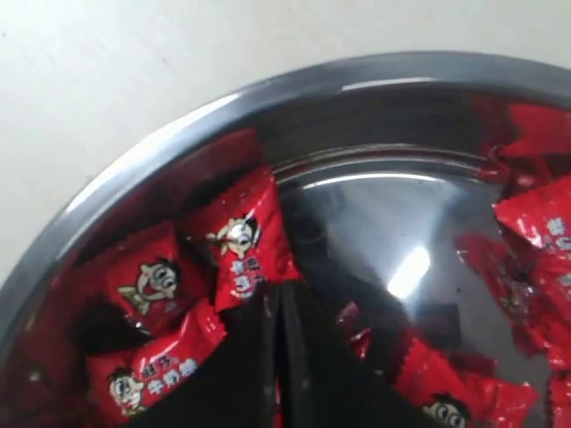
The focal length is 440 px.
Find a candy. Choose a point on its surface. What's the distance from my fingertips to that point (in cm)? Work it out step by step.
Where the fingertips would meet: pixel (282, 311), depth ≈ 12.0 cm
Candy: pixel (241, 226), depth ≈ 11.6 cm
Forward = object depth - fingertip depth = 11.6 - 12.0 = -0.4 cm
Right of the fingertips ≈ -1.1 cm
Down from the fingertips ≈ -2.4 cm
Total distance = √(forward² + right² + down²) = √((-0.4)² + (-1.1)² + (-2.4)²) = 2.7 cm
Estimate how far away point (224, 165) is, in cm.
11.4
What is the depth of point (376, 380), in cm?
7.3
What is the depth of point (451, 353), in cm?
13.3
